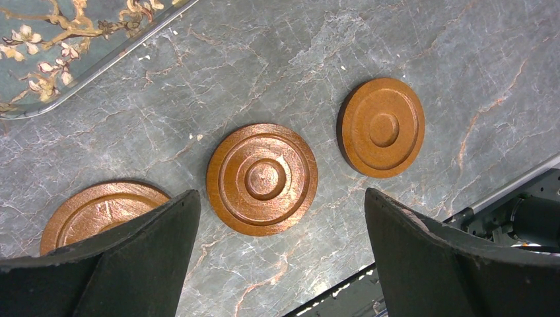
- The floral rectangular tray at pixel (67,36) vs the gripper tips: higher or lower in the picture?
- higher
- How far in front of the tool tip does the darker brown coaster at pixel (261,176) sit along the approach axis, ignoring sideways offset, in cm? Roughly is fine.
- ~8 centimetres
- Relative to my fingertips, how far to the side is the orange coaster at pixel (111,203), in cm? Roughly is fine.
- left by 14 centimetres
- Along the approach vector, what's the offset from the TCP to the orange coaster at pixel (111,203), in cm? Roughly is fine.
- ~4 centimetres
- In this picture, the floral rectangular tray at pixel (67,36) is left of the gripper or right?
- left
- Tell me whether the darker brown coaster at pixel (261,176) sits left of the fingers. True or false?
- true
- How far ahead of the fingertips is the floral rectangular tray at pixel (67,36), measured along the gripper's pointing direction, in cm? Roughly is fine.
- ~13 centimetres
